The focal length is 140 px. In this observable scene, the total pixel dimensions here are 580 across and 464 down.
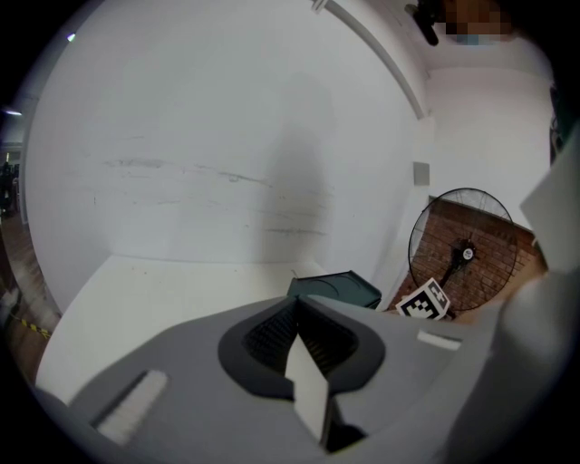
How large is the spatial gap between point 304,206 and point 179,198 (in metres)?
0.41

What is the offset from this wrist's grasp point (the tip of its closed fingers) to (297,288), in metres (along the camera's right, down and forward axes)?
(0.008, 0.087, 0.206)

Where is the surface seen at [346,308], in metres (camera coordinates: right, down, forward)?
(0.037, 0.051, 0.079)

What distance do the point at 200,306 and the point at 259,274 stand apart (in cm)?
21.5

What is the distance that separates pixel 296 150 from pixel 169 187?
0.40 meters

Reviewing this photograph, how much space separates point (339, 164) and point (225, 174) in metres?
0.44

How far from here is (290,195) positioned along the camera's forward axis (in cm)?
46.7

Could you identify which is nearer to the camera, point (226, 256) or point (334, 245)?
point (226, 256)

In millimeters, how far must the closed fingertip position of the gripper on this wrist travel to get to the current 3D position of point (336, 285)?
290

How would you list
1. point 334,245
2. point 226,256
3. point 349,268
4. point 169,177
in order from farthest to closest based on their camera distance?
point 349,268, point 334,245, point 226,256, point 169,177

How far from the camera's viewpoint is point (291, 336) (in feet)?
0.30

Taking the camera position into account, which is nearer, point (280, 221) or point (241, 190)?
point (241, 190)

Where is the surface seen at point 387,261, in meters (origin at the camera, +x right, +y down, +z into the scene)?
(0.939, 0.298, 1.156)

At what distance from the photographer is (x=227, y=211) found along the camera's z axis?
0.39 m

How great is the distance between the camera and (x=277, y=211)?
1.528 feet

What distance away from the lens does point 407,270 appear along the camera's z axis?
46.87 inches

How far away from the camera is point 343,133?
480mm

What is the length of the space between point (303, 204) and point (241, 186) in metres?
0.23

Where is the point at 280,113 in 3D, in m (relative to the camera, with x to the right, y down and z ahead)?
(-0.033, -0.370, 0.352)

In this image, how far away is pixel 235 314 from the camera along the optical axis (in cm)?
7.2

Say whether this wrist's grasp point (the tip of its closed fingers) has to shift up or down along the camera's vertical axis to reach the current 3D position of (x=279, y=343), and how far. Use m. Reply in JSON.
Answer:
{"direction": "down", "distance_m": 0.025}

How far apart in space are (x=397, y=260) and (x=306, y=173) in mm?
1320

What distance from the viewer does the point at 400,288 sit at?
1.17m

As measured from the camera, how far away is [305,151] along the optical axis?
43.7 cm

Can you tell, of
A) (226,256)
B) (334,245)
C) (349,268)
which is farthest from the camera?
(349,268)

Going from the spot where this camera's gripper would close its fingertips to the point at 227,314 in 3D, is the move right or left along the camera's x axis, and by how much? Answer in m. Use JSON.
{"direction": "left", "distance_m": 0.047}

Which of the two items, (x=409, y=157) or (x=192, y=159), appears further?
(x=409, y=157)
